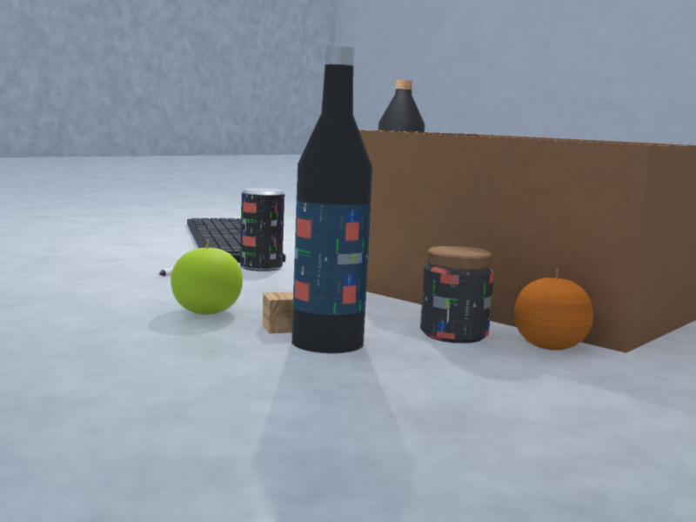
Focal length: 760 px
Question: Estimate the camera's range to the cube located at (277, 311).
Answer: 83 cm

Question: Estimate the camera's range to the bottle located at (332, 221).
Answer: 74 cm

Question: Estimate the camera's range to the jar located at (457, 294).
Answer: 81 cm

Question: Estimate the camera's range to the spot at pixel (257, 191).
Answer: 114 cm

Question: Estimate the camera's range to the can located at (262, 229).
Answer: 115 cm

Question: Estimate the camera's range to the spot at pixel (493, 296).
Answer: 92 cm

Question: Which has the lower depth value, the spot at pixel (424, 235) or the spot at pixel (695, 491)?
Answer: the spot at pixel (695, 491)

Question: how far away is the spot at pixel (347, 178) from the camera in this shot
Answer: 74 cm

